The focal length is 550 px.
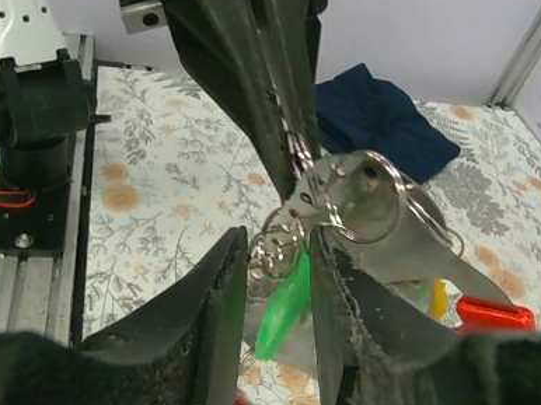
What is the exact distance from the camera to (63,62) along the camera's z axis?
1.552 ft

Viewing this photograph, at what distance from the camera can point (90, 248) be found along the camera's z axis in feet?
1.749

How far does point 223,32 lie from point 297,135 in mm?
35

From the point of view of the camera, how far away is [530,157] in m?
0.855

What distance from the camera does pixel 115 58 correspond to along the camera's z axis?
81.8 cm

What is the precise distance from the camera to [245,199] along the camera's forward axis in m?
0.634

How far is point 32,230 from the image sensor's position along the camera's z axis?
1.709 ft

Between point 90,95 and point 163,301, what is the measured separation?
0.454 m

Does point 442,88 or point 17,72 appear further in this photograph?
point 442,88

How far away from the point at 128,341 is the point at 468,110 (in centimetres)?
93.2

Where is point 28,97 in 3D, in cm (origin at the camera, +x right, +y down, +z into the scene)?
(-20.4, -8.9, 46.0)

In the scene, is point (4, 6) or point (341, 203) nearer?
point (341, 203)

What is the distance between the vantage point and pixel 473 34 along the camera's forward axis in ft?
2.965

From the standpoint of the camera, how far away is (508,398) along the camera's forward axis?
0.032m

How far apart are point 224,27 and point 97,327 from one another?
1.273 feet

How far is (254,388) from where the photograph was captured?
476mm

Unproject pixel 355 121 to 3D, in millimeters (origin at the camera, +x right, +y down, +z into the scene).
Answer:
(117, -112, 748)

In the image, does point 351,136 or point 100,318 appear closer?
point 100,318

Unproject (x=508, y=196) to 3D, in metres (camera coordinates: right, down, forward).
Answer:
(0.335, -0.008, 0.764)

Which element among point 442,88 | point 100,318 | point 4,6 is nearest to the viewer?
point 4,6

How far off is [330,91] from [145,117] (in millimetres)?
268

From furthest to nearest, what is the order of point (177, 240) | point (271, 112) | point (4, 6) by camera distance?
point (177, 240) → point (4, 6) → point (271, 112)

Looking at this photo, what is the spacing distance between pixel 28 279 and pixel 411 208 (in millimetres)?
432
